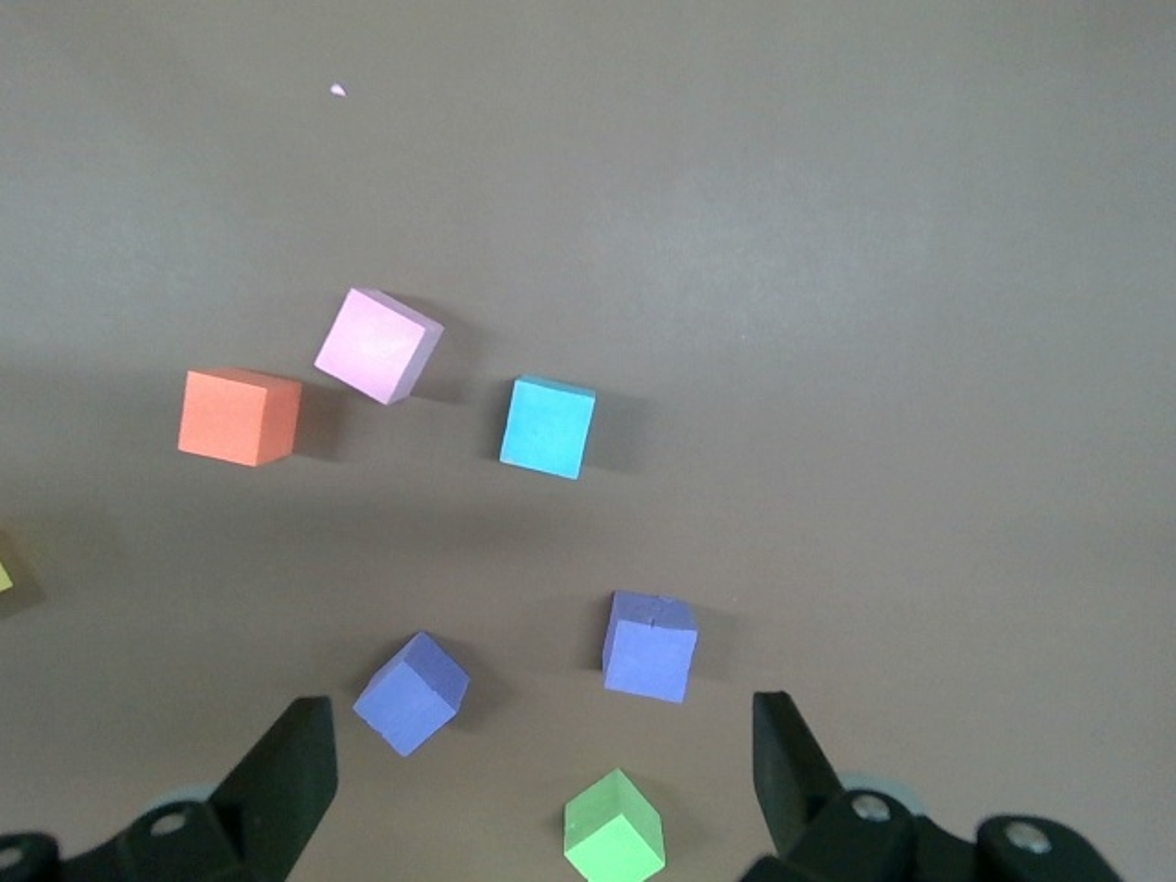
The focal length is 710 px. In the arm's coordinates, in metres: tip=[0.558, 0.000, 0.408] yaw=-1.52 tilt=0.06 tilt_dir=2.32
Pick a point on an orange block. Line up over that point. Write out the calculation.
Orange block: pixel (239, 418)
Where the gripper would land: (597, 438)
Offset right in the image ≈ -0.256 m
Offset up in the image ≈ 0.028 m
Image right, in the arm's axes = (cos(yaw), sin(yaw)) = (cos(-1.52), sin(-1.52)) = (0.051, -0.999)
Image up, in the arm's axes = (-sin(yaw), cos(yaw)) = (0.999, 0.051)
Move = offset right * image right + offset up * image up = -0.256 * (0.051, -0.999) + 0.028 * (0.999, 0.051) = (0.015, 0.257) m
New position = tip + move = (0.558, 0.000) + (0.015, 0.257) = (0.573, 0.257) m
Distance to move = sqrt(0.015^2 + 0.257^2) = 0.257 m
Lined up to begin with (within 0.02 m)? 0.257 >= 0.02, so no
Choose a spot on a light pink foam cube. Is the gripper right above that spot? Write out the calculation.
Light pink foam cube: pixel (381, 340)
Where the gripper would land: (597, 438)
Offset right in the image ≈ -0.150 m
Offset up in the image ≈ 0.081 m
Image right, in the arm's axes = (cos(yaw), sin(yaw)) = (cos(-1.52), sin(-1.52)) = (0.051, -0.999)
Image up, in the arm's axes = (-sin(yaw), cos(yaw)) = (0.999, 0.051)
Move = offset right * image right + offset up * image up = -0.150 * (0.051, -0.999) + 0.081 * (0.999, 0.051) = (0.073, 0.154) m
New position = tip + move = (0.558, 0.000) + (0.073, 0.154) = (0.631, 0.154) m
Distance to move = sqrt(0.073^2 + 0.154^2) = 0.170 m
Lined up (within 0.02 m)? 0.170 >= 0.02, so no
